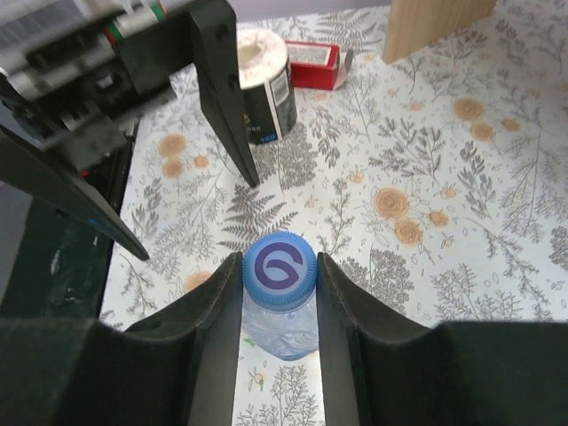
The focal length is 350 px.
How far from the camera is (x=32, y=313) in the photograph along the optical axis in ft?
1.290

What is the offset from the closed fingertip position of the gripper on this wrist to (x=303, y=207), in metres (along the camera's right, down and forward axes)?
(0.024, -0.031, 0.269)

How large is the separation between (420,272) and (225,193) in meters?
0.246

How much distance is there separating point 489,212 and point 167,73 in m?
0.362

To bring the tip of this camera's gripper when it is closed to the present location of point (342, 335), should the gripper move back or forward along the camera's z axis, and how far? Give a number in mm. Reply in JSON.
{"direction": "back", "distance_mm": 70}

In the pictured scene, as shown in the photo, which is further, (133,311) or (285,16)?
(285,16)

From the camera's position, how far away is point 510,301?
1.130 ft

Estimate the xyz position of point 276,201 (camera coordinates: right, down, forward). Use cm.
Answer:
(-1.0, -1.8, 42.5)

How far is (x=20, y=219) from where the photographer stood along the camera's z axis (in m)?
0.456

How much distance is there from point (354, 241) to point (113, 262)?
0.929 feet

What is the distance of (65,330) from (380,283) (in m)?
0.360

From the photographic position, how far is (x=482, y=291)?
0.352 m

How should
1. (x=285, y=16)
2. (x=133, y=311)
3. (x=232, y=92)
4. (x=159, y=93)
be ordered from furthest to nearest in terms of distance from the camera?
(x=285, y=16) > (x=133, y=311) > (x=159, y=93) > (x=232, y=92)

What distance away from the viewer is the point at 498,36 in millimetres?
517

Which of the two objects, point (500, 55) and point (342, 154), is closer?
point (342, 154)

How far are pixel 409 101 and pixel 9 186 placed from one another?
57.0 centimetres

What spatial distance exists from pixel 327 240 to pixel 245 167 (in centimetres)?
17.8

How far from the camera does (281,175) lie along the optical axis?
44.3 centimetres

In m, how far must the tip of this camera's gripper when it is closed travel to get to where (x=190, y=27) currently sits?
0.133

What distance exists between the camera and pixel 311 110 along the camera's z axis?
487 mm

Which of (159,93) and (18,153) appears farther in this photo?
(159,93)

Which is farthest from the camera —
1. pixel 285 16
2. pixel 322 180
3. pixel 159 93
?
pixel 285 16

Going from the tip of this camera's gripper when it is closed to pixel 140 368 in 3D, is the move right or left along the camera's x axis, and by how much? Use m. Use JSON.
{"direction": "left", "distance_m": 0.018}

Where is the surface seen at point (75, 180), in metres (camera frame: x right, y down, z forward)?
(-0.119, -0.021, 0.198)

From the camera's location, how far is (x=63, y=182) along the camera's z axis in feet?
0.609

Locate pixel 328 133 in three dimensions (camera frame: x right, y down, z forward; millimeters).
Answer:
(59, -111, 466)

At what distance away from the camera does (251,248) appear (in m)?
0.142
